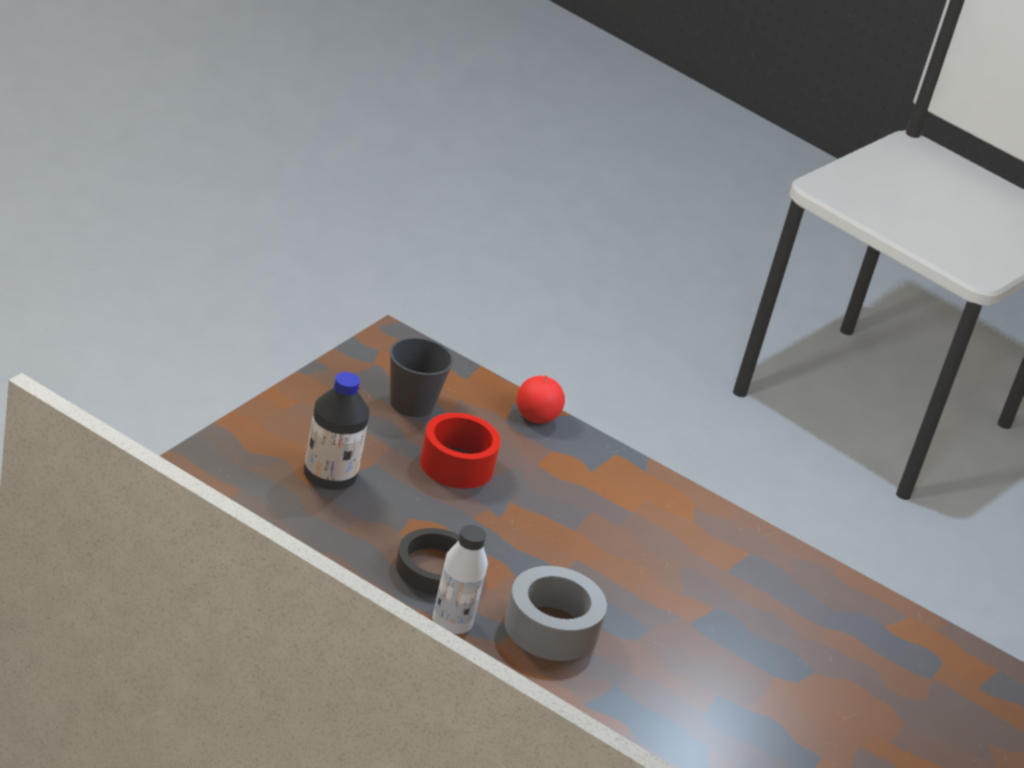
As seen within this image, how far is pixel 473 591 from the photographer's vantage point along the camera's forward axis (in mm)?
2534

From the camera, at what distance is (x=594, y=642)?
101.66 inches

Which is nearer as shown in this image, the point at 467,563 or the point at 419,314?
the point at 467,563

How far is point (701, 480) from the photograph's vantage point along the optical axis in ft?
13.04

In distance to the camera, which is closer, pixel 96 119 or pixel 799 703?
pixel 799 703

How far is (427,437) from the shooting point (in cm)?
279.0

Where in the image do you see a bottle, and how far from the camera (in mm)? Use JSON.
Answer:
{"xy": [337, 435], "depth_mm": 2694}

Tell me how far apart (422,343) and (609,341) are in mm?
1410

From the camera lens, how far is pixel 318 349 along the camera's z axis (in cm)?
407.7

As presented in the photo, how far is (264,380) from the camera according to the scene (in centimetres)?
396.4

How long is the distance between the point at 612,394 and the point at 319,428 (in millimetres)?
1505

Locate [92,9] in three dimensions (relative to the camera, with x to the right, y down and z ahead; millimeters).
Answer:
(-950, -848, 5009)

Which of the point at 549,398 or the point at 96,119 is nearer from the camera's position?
the point at 549,398

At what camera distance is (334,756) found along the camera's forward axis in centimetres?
234.6

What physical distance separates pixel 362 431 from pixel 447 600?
0.28 meters

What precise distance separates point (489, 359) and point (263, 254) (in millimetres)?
509

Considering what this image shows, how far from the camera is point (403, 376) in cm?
285.8

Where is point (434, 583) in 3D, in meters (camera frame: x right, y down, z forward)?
(-0.091, 0.235, 2.605)
